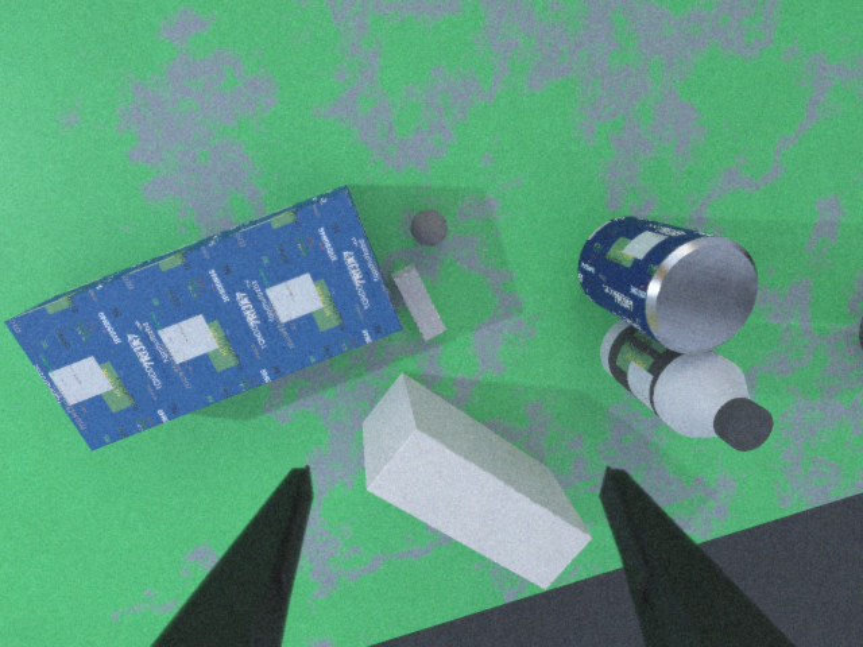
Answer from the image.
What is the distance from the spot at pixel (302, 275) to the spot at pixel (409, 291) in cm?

9

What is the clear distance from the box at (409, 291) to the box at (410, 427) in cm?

4

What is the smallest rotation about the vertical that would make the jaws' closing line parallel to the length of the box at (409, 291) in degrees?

64

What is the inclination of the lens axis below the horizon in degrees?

70

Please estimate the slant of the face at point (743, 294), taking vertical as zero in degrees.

90

